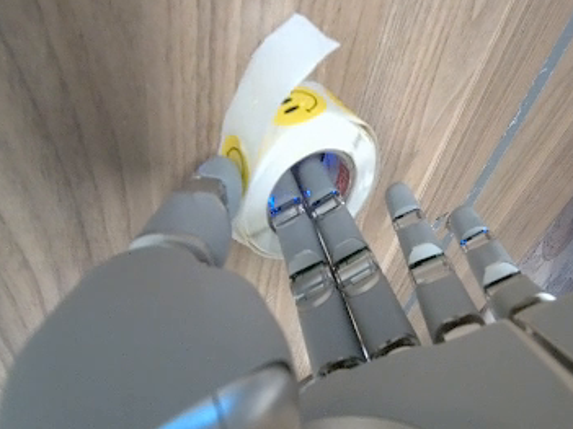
the yellow smiley sticker near (296, 108) depth (from camera): 14.1 cm.
white roll (x, y): (299, 145)
